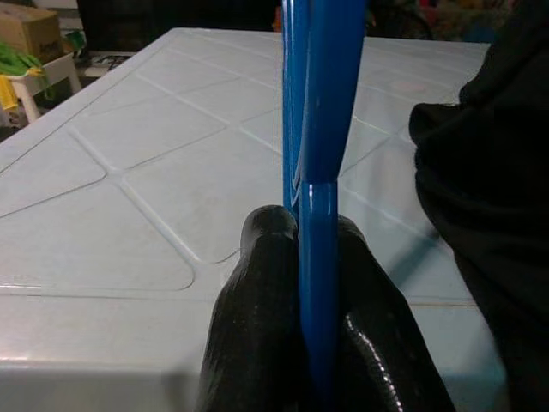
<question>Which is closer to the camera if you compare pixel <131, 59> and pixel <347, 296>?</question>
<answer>Pixel <347, 296></answer>
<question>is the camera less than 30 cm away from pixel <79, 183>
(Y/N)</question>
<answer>Y</answer>
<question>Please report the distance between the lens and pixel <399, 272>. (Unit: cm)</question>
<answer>17.2 cm</answer>
